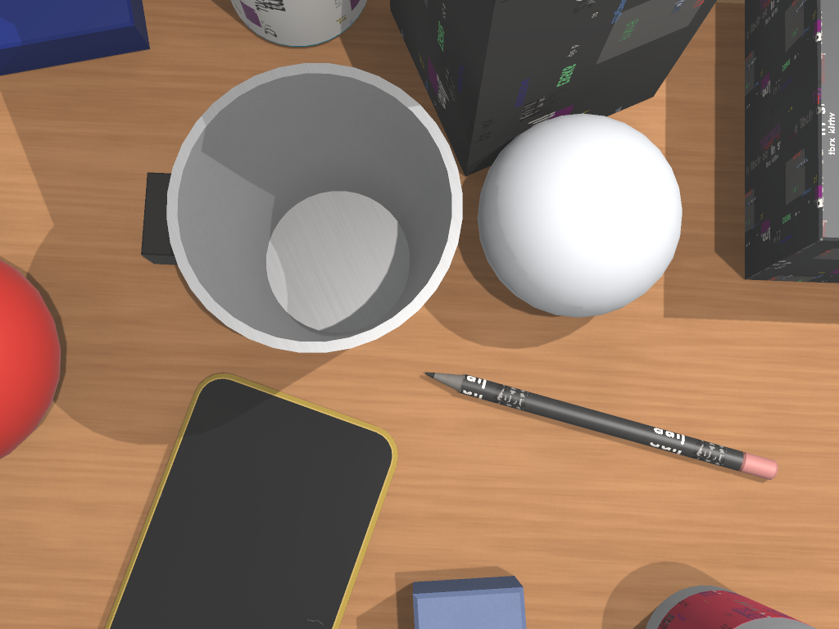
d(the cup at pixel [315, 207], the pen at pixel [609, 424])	12.9 cm
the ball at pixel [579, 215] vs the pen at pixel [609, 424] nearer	the ball
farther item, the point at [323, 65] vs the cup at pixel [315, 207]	the cup at pixel [315, 207]
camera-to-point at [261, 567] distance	37.1 cm
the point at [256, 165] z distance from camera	34.6 cm
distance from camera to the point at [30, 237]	39.4 cm
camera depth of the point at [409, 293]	34.8 cm
